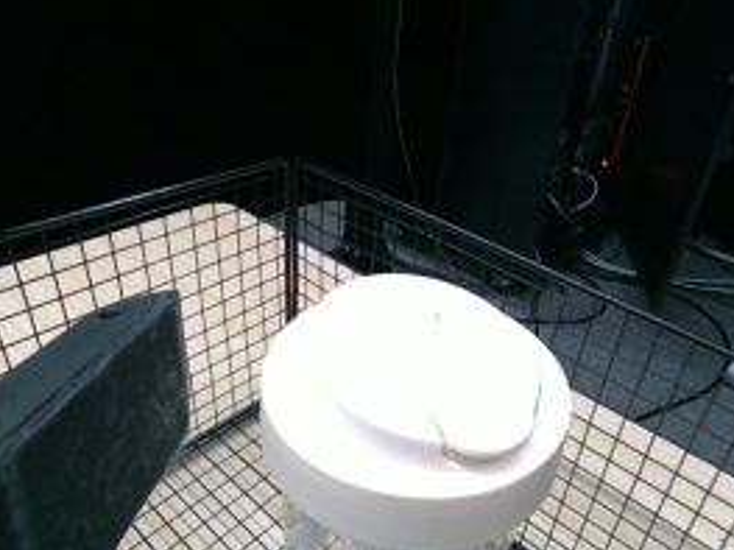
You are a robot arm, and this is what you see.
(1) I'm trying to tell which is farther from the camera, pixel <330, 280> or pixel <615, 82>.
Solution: pixel <615, 82>
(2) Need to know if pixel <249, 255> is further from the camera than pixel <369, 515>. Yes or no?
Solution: Yes.
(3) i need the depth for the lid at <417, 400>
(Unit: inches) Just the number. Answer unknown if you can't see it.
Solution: 5.6
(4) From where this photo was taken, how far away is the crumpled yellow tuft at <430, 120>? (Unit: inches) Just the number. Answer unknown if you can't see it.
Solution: unknown
